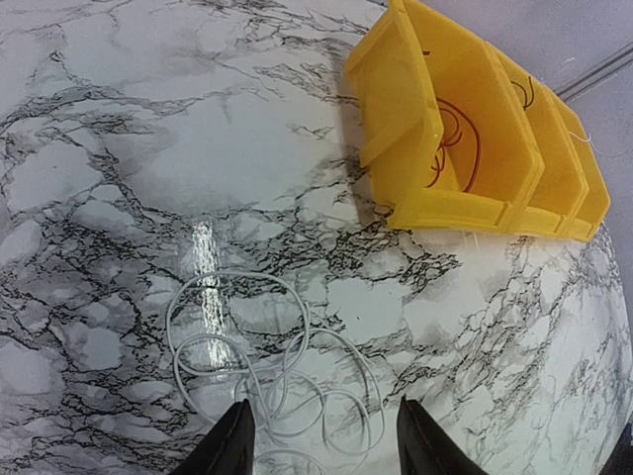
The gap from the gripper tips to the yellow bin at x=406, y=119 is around 6.5 inches.
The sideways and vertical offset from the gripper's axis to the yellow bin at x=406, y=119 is 1.9 inches to the right and 3.0 inches up.
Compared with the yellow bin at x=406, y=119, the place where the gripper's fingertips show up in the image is lower.
